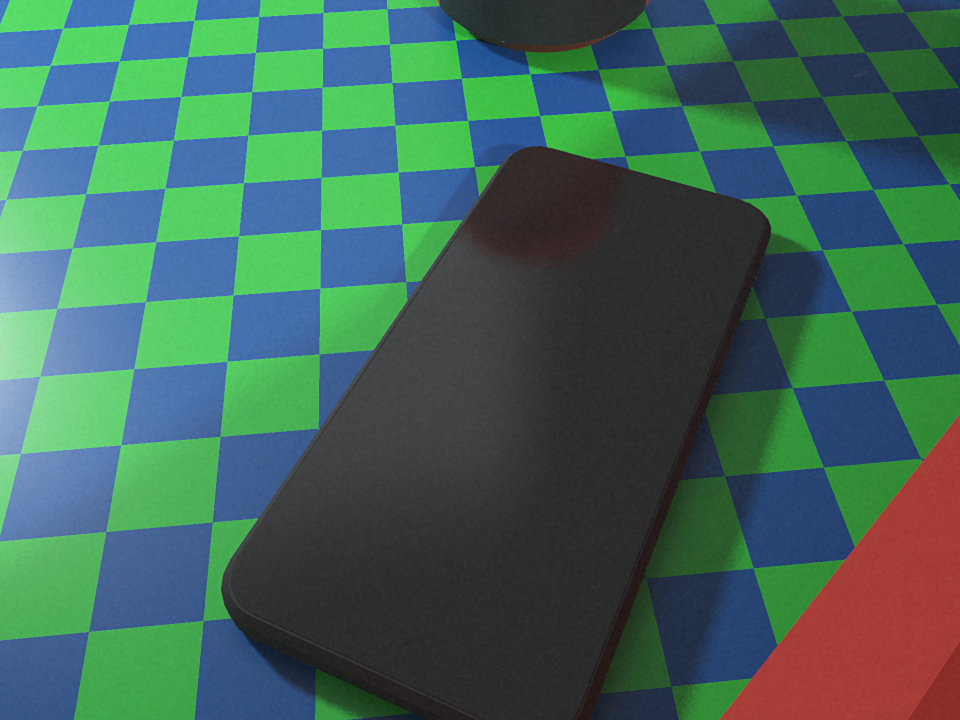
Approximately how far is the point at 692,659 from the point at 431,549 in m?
0.049

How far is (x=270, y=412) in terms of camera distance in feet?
0.654

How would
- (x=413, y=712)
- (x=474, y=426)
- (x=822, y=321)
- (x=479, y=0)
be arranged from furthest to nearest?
1. (x=479, y=0)
2. (x=822, y=321)
3. (x=474, y=426)
4. (x=413, y=712)

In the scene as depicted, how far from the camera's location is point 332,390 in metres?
0.203

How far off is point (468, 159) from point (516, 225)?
0.038 meters

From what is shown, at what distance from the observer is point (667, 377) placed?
0.636 ft

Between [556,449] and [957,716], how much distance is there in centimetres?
8.1

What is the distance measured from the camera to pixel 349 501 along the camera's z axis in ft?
0.577

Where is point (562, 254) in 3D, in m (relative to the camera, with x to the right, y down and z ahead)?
(0.019, -0.024, 0.217)

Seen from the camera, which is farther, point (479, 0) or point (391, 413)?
point (479, 0)

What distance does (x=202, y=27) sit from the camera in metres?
0.294

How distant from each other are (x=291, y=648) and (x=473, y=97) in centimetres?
16.8

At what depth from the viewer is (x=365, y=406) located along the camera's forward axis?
0.190 metres

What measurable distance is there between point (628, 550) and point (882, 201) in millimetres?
128

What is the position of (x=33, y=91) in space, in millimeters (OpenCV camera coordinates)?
(-129, -78, 273)

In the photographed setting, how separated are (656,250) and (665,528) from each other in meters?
0.068

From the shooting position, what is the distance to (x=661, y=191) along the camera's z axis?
23.1cm

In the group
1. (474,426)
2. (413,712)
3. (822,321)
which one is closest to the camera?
(413,712)

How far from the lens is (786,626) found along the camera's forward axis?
16.8cm

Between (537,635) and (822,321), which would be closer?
(537,635)

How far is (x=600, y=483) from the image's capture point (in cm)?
17.8

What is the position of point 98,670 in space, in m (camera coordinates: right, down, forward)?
(-0.066, 0.054, 0.164)
